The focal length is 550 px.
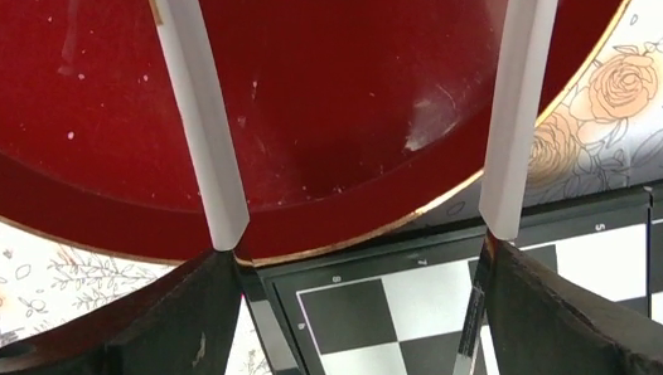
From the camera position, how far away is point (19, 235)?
0.24 m

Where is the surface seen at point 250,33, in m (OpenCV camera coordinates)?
(-0.029, -0.055, 0.196)

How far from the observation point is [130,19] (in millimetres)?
196

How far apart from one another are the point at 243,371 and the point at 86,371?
8.59 inches

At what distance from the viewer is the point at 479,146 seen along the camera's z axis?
0.641 ft

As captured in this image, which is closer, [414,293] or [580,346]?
[580,346]

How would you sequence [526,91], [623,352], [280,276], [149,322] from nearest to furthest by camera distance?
[623,352], [149,322], [526,91], [280,276]

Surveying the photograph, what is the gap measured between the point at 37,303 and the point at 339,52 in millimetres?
186

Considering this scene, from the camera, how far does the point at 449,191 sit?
19.4 cm

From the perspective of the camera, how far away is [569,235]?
209mm

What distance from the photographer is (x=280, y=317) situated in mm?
233

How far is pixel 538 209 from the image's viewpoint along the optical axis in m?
0.21

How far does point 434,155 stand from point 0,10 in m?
0.16

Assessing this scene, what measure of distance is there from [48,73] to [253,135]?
0.08m

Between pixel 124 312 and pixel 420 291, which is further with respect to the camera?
pixel 420 291

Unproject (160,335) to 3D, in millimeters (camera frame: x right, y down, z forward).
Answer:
(-29, 25, 94)

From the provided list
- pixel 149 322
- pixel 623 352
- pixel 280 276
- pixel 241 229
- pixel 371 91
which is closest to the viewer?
pixel 623 352

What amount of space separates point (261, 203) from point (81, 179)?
7.3cm

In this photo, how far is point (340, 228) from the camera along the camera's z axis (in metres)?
0.21

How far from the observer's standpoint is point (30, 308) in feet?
0.86

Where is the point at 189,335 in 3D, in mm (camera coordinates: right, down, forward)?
(-27, 29, 108)

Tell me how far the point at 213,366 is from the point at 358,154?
0.11m

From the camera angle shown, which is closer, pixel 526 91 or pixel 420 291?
pixel 526 91
